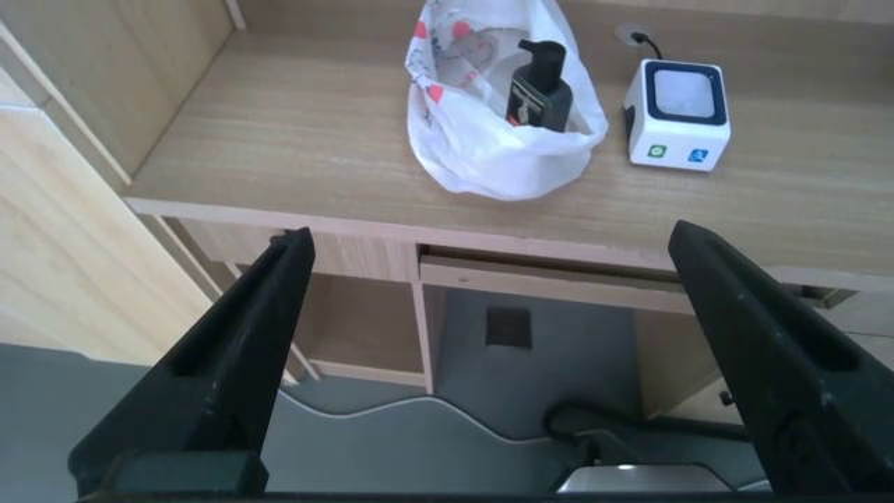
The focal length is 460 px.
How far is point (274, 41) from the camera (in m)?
0.649
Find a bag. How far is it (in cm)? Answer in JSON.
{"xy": [500, 161], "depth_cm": 43.1}
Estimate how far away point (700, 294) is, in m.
0.117
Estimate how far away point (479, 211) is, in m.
0.492
